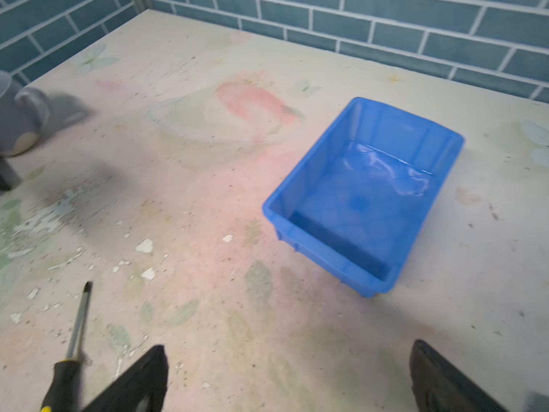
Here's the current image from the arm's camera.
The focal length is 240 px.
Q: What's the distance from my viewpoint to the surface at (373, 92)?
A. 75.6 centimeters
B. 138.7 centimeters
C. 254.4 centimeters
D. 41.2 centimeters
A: D. 41.2 centimeters
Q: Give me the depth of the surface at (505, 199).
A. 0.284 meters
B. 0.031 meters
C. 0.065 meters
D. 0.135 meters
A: A. 0.284 meters
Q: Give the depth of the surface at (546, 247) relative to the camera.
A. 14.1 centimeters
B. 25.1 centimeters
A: B. 25.1 centimeters
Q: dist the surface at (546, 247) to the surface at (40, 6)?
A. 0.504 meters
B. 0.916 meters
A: B. 0.916 meters
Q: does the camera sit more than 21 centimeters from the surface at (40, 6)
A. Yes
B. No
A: A. Yes
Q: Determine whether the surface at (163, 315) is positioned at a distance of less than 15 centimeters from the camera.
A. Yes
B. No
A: B. No
